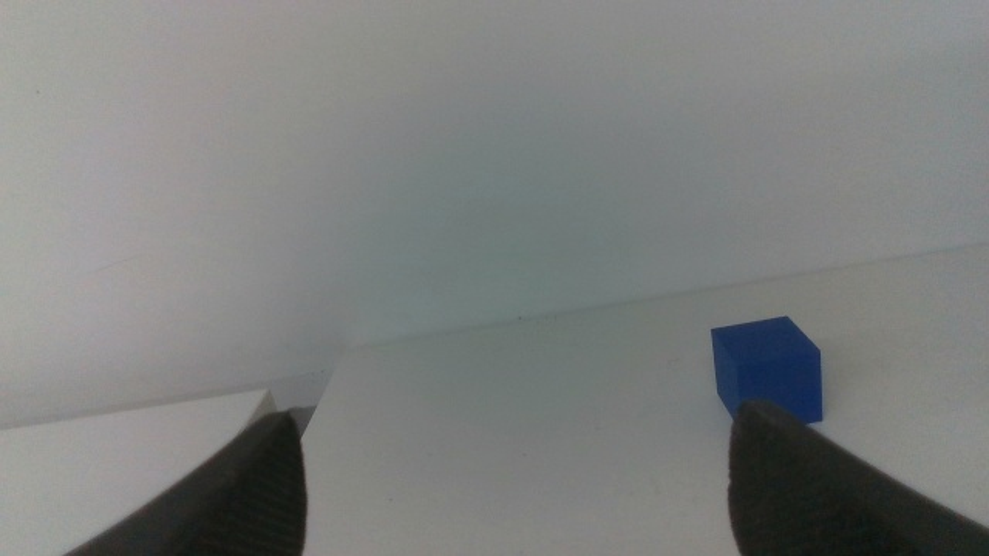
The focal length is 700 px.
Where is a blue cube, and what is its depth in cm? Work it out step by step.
Pixel: (767, 368)
Endpoints: (716, 374), (821, 369)
Size in the image = √((821 − 716)² + (374 − 369)²) = 105 px
Real size ≈ 6.6 cm
Depth = focal length × real size / size in the image = 700 × 6.6 / 105 = 44.0 cm
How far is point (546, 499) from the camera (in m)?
0.42
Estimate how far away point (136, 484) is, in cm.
53.2
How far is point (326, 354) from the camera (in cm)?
69.3
